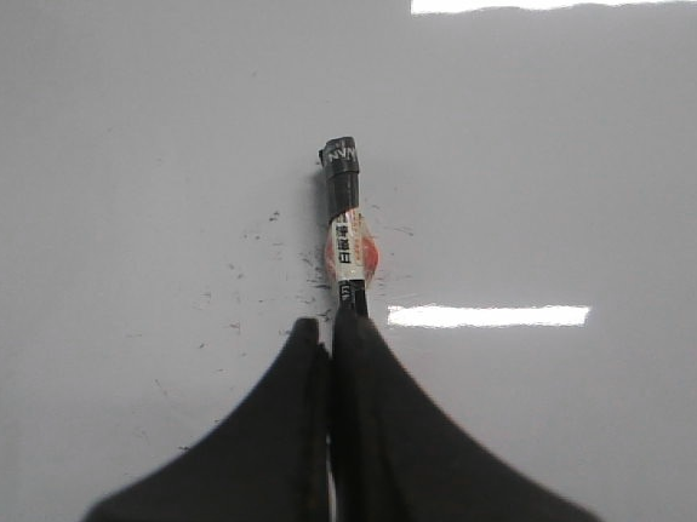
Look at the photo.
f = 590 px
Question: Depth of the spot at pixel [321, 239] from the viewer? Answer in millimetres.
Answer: 344

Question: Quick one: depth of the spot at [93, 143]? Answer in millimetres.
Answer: 350

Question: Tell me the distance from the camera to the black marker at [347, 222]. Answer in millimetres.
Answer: 319

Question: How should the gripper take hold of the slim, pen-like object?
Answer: Close the jaws gently across its narrow width so that it doesn't roll or slip.

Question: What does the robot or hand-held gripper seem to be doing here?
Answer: It seems to be reaching for or picking up an item from a smooth surface.

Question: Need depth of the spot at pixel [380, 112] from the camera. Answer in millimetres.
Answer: 354

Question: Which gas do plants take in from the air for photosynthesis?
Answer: Carbon dioxide

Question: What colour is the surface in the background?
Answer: It is a pale grey or white.

